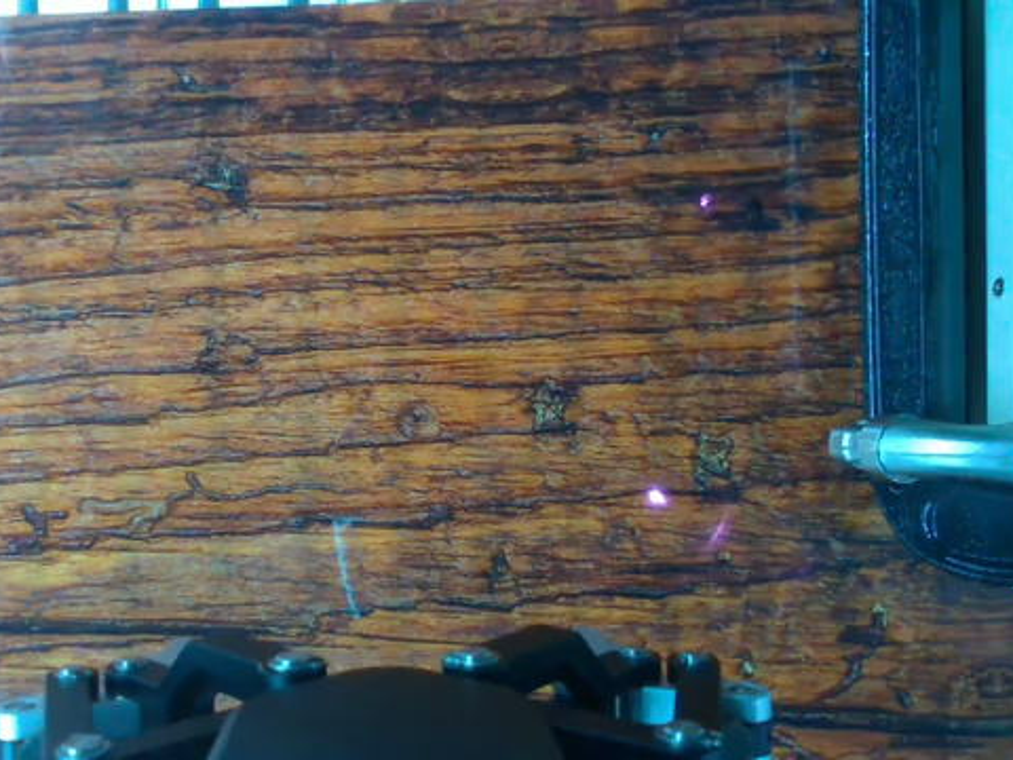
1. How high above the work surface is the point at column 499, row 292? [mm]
0
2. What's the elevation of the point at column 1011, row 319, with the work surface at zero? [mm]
34
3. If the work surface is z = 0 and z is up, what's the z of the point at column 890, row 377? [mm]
23
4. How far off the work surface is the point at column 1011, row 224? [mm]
33
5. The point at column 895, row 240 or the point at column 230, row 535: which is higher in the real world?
point at column 895, row 240
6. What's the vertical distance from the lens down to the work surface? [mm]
426
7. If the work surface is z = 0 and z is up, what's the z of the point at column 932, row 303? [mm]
40
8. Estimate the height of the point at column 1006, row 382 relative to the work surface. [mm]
31
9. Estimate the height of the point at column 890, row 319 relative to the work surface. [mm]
23
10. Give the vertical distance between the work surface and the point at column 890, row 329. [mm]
23
